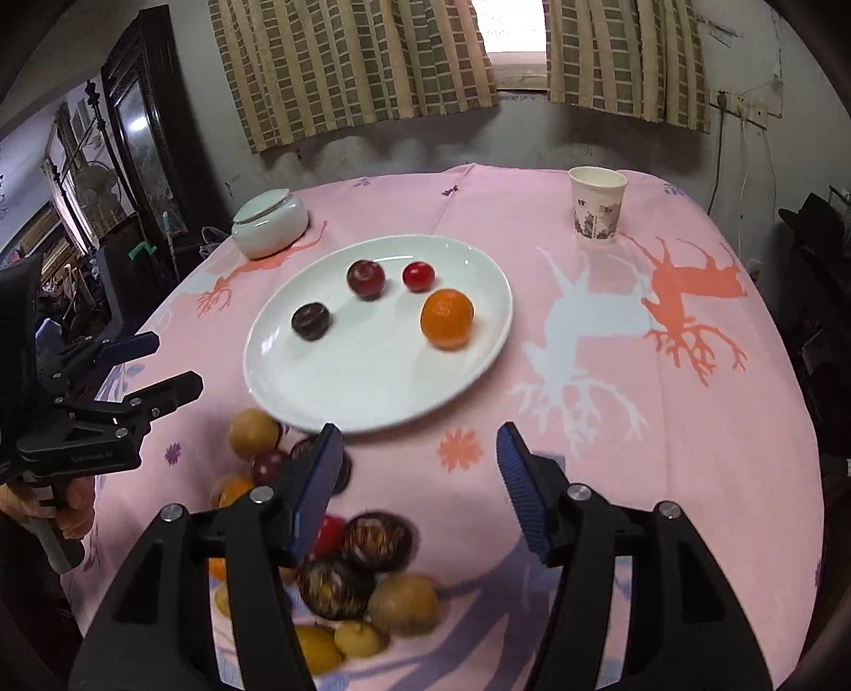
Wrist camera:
If the robot pushed the red tomato near column 329, row 543 sideways toward the paper cup near column 598, row 188, would it push to the right or left, as seen by the camera?
Right

Explaining to a person looking back at the camera: is the orange near column 447, row 310 on their left or right relative to the paper cup near column 598, row 188?
Right

After rotating the image 180 degrees, would the paper cup near column 598, row 188 be shown lower than the red tomato near column 329, row 543?
Yes

If this were one lens of a stereo pair, which would show the smaller disparity between left and right images: the paper cup near column 598, row 188 or the red tomato near column 329, row 543?
The paper cup

Cutting away the image from the bottom up, is the orange near column 447, row 310 gone before the red tomato near column 329, row 543?
No

